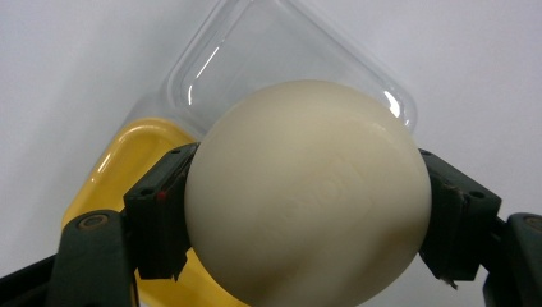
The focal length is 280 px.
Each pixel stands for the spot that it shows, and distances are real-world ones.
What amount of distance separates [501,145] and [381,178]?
6.62 inches

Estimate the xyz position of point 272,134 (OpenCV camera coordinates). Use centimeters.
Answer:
(0.0, -0.5, 6.9)

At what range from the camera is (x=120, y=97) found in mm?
176

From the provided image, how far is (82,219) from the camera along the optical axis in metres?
0.068

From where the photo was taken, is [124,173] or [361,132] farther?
[124,173]

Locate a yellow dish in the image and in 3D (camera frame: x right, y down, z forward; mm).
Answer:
(120,173), at (-88, 11, 161)

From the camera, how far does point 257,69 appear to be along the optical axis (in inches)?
6.80

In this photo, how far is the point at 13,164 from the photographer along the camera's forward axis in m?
0.184

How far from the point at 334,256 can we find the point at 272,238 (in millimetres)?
17

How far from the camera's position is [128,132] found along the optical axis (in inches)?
5.59

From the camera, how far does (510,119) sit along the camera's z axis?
179 mm

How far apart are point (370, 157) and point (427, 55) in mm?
141

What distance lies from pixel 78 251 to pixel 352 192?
6.3cm

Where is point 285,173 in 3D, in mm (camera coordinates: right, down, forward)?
(4, 5, 70)

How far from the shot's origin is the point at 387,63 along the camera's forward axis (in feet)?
0.566

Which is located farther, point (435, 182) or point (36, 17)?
point (36, 17)

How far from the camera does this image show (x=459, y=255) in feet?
0.234
